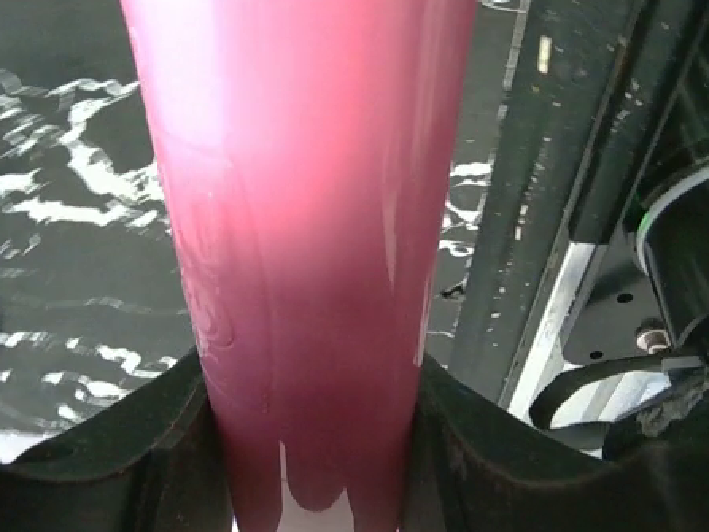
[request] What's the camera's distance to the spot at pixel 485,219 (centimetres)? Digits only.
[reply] 24.7
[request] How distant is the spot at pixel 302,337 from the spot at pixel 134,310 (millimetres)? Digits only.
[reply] 263
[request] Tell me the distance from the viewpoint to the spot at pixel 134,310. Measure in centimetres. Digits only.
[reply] 30.6
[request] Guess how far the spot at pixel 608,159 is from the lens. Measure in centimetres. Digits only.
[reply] 22.1
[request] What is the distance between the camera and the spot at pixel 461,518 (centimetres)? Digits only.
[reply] 6.1
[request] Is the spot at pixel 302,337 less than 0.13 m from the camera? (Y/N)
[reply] Y
